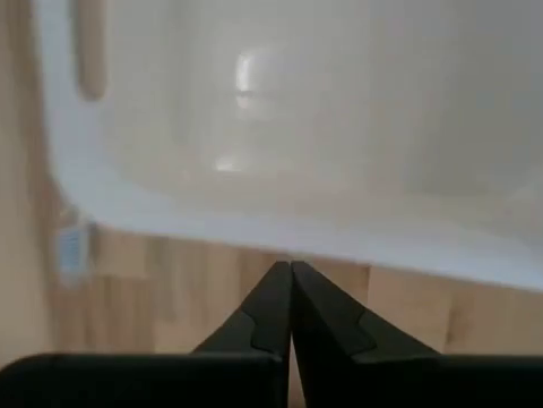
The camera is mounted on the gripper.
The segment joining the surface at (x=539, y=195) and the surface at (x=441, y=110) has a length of 6.4 cm.
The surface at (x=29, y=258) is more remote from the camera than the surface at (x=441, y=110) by 7.2 cm.
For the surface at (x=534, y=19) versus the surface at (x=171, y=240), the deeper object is the surface at (x=171, y=240).
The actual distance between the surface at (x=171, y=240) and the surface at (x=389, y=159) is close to 13.6 cm.
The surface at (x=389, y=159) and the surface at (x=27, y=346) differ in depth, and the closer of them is the surface at (x=389, y=159).
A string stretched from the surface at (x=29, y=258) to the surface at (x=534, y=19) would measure 32.1 cm.
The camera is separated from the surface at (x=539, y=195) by 18.2 cm.
